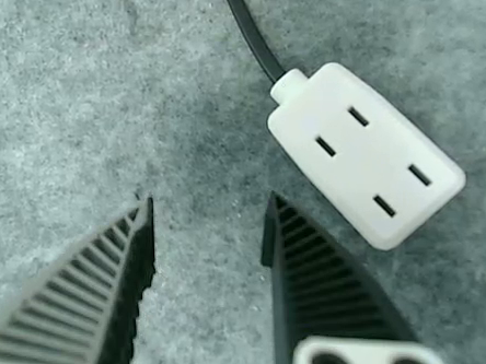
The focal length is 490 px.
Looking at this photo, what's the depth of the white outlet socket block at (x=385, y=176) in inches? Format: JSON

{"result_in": 5.1}

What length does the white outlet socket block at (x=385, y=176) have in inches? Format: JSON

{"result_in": 2.1}

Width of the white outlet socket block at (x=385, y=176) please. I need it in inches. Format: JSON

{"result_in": 1.2}

